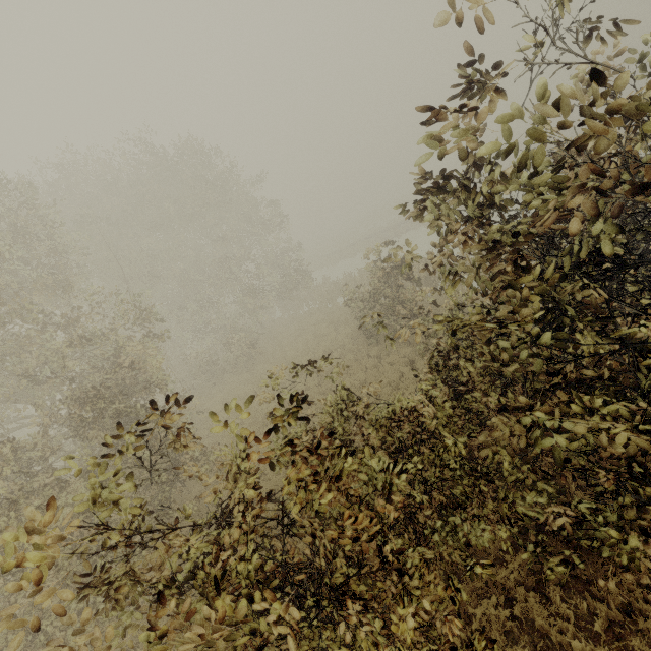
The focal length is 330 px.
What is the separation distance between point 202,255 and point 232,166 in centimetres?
713

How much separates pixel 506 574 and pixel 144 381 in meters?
10.1

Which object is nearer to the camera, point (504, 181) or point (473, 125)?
point (473, 125)

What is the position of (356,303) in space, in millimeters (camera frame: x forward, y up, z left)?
(14289, 960, -1362)

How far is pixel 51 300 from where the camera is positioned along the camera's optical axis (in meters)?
11.3

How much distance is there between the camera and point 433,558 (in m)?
5.27

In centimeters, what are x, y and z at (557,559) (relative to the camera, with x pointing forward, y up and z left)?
(390, -281, -279)

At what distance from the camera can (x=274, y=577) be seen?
3.02m

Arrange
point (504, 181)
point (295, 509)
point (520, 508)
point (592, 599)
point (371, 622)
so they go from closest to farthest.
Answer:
1. point (371, 622)
2. point (295, 509)
3. point (504, 181)
4. point (520, 508)
5. point (592, 599)

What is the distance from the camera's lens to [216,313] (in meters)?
21.2

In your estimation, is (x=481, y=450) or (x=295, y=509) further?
(x=481, y=450)

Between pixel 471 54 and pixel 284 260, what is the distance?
2509 centimetres

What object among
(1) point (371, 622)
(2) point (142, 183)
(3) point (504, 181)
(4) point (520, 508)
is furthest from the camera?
(2) point (142, 183)

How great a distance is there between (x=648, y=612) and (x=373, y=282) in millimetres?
10778

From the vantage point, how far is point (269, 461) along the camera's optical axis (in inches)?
94.3

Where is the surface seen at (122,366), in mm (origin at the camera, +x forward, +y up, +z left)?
(9586, -1213, 5976)

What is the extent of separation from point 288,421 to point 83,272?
14055mm

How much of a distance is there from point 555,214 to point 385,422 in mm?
3628

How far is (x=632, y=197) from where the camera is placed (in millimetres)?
1987

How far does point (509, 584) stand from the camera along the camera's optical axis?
519cm

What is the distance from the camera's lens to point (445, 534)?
3.83 meters

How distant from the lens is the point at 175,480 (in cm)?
974

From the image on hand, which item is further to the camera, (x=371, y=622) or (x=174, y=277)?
(x=174, y=277)
